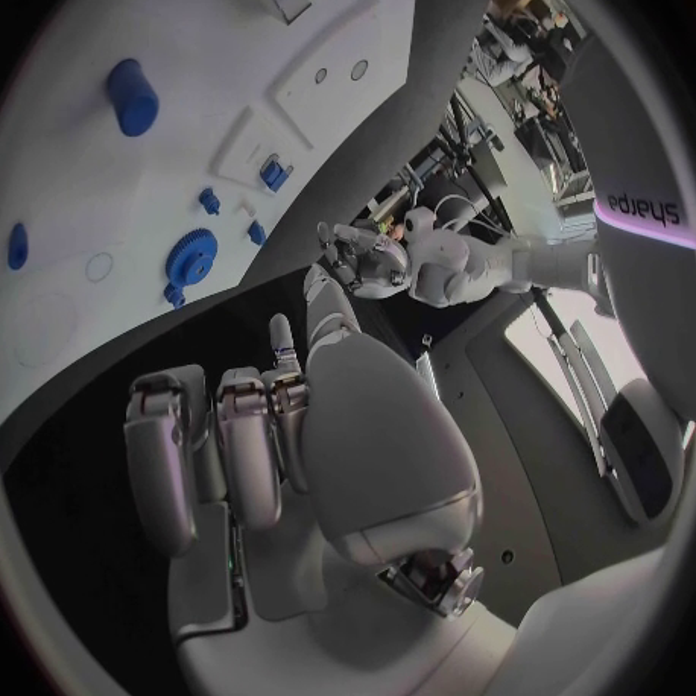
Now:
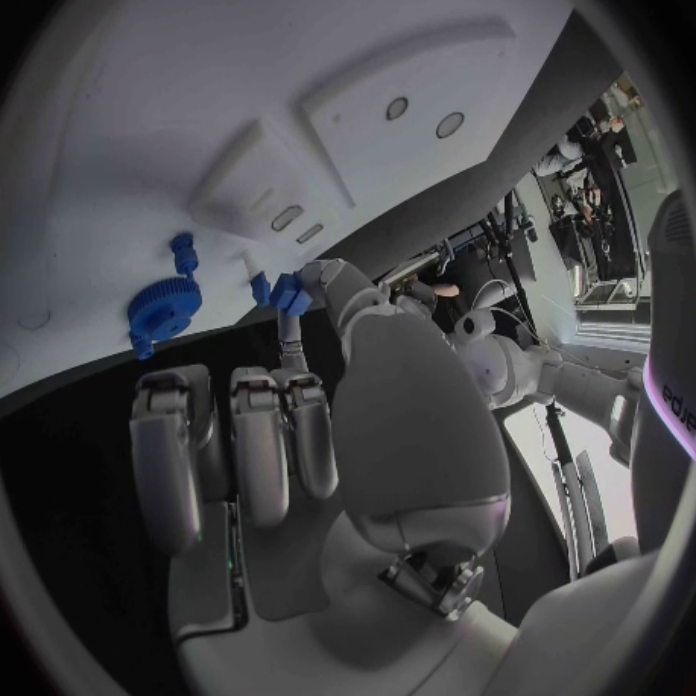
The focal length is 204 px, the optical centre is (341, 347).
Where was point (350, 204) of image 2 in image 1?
[309, 147]
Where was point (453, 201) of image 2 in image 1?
[395, 125]
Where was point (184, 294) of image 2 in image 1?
[206, 239]
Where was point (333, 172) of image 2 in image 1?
[293, 127]
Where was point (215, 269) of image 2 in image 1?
[224, 220]
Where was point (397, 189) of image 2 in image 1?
[340, 127]
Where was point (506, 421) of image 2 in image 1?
[507, 331]
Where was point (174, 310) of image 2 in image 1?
[201, 252]
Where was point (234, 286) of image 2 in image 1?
[237, 237]
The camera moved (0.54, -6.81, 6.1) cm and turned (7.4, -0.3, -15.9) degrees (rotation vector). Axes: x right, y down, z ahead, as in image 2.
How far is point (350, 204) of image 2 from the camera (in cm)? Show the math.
Match in image 1: (309, 147)
Lens distortion: too large to triangulate
Depth by eye ≈ 15.7 cm
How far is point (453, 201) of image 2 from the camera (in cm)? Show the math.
Match in image 1: (395, 125)
Lens distortion: too large to triangulate
Depth by eye ≈ 27.7 cm
